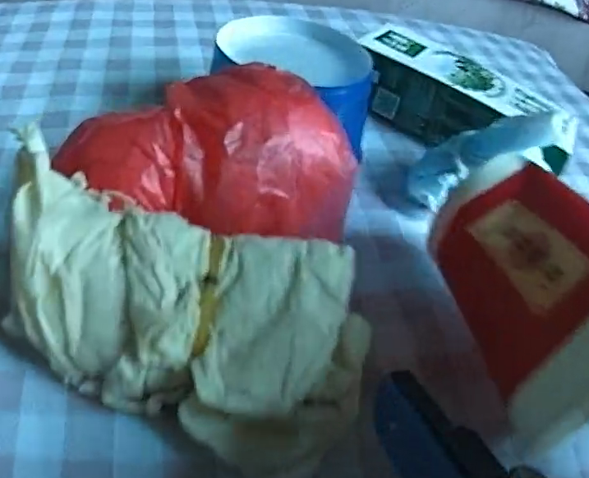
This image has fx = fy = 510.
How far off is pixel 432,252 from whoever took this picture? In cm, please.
17.0 cm

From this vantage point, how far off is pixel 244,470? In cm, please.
12.9 cm

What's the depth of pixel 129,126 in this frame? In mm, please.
150 mm

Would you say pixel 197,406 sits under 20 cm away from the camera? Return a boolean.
True

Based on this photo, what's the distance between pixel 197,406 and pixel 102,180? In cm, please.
7.3 cm

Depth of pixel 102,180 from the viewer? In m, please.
0.143 m

